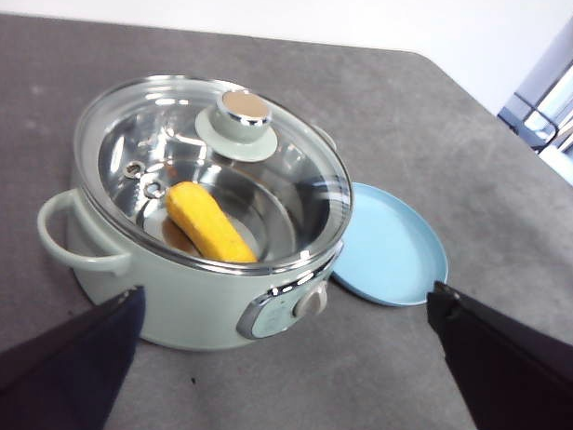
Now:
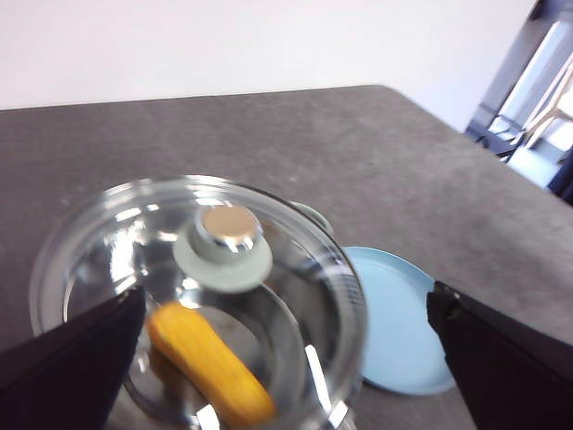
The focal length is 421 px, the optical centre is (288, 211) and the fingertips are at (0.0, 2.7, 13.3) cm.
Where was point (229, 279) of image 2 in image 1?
[238, 152]
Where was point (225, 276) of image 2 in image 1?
[235, 149]
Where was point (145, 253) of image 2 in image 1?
[173, 147]
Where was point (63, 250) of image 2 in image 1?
[105, 115]
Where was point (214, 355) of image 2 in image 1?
[217, 223]
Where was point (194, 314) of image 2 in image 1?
[206, 192]
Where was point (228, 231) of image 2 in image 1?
[243, 111]
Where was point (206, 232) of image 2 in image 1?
[225, 106]
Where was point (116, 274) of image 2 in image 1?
[146, 153]
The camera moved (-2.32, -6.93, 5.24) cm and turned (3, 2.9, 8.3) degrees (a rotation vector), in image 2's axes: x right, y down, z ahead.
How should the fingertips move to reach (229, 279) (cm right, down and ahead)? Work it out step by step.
In image 1: (238, 152)
Lens distortion: small
With the camera's turn undone = (238, 152) rotated by (-3, -2.9, -8.3) degrees = (210, 183)
Disparity in y = 183 − 279 = -96 px
Pixels from centre = 183 − 211 = -28 px
Depth = (focal length × move down − pixels from centre × move ahead) ÷ disparity = (421 × (-6.93) − (-28) × 5.24) ÷ (-96) = (-2917.53 − (-146.72)) ÷ (-96) = -2770.81 ÷ (-96) = 28.9 cm
Right of the camera = (x − centre x) × depth ÷ focal length = (229 − 288) × 28.9 ÷ 421 = -4.1 cm
Down from the camera = (y − centre y) × depth ÷ focal length = (279 − 211) × 28.9 ÷ 421 = 4.7 cm
From the fingertips = (right, down, depth) − fingertips = (-4.1, 4.7, 28.9) − (0.0, 2.7, 13.3) = (-4.1, 2.0, 15.6) cm
Between the fingers? no
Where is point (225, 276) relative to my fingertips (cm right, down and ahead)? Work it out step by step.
In image 1: (235, 149)
Lens distortion: small
With the camera's turn undone = (235, 149) rotated by (-3, -2.9, -8.3) degrees = (207, 181)
Disparity in y = 181 − 276 = -95 px
Pixels from centre = 181 − 211 = -30 px
Depth = (focal length × move down − pixels from centre × move ahead) ÷ disparity = (421 × (-6.93) − (-30) × 5.24) ÷ (-95) = (-2917.53 − (-157.2)) ÷ (-95) = -2760.33 ÷ (-95) = 29.1 cm
Right of the camera = (x − centre x) × depth ÷ focal length = (225 − 288) × 29.1 ÷ 421 = -4.4 cm
Down from the camera = (y − centre y) × depth ÷ focal length = (276 − 211) × 29.1 ÷ 421 = 4.5 cm
From the fingertips = (right, down, depth) − fingertips = (-4.4, 4.5, 29.1) − (0.0, 2.7, 13.3) = (-4.4, 1.8, 15.8) cm
Between the fingers? no
